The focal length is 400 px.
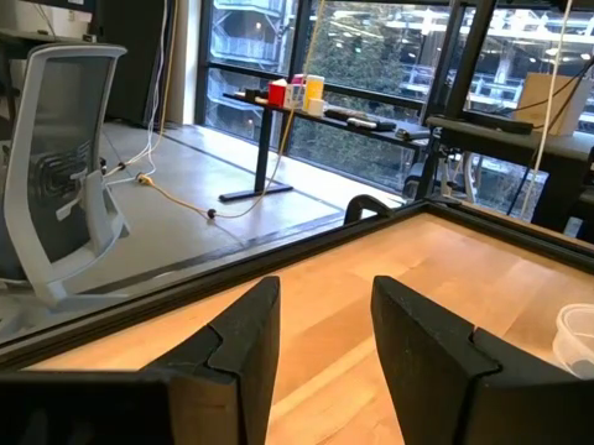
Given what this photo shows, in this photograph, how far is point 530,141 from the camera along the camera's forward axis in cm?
95.8

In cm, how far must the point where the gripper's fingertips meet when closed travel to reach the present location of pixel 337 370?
26.6

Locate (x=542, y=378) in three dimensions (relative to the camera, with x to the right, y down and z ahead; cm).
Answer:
(3.5, 2.2, 5.7)

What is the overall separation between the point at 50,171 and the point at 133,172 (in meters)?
1.870

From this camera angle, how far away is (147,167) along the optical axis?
9.594 ft

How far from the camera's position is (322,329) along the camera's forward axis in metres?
0.400

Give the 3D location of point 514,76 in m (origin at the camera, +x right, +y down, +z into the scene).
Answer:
(1.448, -0.979, 2.704)

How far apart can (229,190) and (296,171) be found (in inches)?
35.67

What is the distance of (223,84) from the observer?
3746 mm

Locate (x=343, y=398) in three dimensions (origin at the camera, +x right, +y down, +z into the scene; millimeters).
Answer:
(37, 142, 322)

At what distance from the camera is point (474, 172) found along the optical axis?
2715 mm

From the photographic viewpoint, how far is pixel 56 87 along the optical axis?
0.916 metres

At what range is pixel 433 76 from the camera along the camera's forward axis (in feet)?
9.732

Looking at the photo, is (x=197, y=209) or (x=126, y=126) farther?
(x=126, y=126)

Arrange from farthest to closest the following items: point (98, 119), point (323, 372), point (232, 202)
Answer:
point (232, 202), point (98, 119), point (323, 372)

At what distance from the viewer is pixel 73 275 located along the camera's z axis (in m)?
1.047

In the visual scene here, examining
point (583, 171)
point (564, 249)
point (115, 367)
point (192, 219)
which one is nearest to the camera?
point (115, 367)

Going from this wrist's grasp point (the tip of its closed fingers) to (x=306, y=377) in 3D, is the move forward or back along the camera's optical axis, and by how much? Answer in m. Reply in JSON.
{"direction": "forward", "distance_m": 0.226}

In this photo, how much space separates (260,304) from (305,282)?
397mm

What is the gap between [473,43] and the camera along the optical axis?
1020 mm

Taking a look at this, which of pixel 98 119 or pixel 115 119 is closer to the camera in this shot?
pixel 98 119

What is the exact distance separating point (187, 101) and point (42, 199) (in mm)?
2932

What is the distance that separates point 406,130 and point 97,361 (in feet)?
6.318

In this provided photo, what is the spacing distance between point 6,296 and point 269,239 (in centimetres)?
135.6

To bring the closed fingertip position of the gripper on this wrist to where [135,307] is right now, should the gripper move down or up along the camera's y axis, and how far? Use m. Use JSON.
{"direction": "down", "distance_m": 0.057}

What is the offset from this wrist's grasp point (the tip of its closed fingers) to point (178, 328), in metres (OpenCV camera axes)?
(-0.117, 0.078, 0.258)

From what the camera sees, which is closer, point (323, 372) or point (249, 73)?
point (323, 372)
